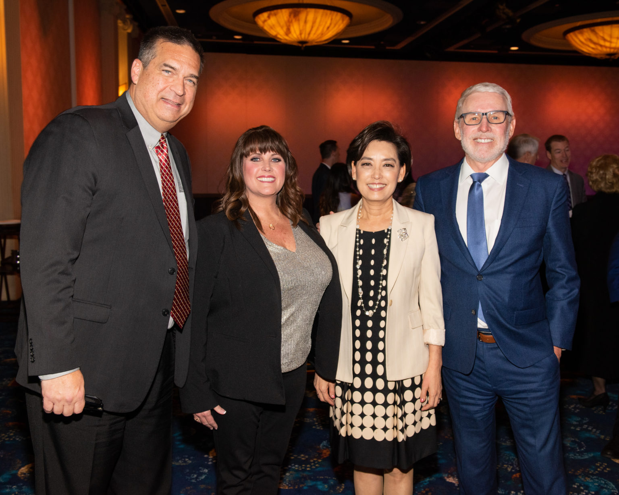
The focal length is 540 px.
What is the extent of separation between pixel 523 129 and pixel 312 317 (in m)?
11.8

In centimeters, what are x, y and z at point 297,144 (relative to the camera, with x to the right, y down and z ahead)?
(-28, -231, 1202)

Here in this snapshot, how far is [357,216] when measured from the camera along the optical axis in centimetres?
230

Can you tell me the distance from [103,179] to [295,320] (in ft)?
2.94

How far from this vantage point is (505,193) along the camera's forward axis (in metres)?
2.12

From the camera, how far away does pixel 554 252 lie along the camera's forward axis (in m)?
2.09

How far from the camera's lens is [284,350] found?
2.09 m

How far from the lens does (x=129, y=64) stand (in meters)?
10.2

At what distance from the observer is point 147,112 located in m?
1.81

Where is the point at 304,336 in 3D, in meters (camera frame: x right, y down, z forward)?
(-0.02, 0.36, 2.15)

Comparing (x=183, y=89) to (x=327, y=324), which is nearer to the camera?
(x=183, y=89)

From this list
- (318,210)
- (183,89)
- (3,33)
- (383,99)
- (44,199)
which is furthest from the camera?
(383,99)

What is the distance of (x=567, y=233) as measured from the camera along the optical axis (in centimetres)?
212

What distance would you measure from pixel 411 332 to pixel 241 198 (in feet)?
2.83

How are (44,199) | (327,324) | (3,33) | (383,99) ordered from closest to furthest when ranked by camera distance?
(44,199), (327,324), (3,33), (383,99)

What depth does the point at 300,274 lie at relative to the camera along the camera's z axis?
6.79 ft

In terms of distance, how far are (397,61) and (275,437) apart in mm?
11346

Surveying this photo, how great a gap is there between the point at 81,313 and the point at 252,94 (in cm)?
1079

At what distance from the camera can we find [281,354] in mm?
2062

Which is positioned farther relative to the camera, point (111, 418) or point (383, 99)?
point (383, 99)

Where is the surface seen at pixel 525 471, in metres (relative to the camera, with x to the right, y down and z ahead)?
(0.86, 0.90, 2.14)

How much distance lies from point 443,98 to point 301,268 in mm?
11274

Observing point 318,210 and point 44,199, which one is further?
point 318,210
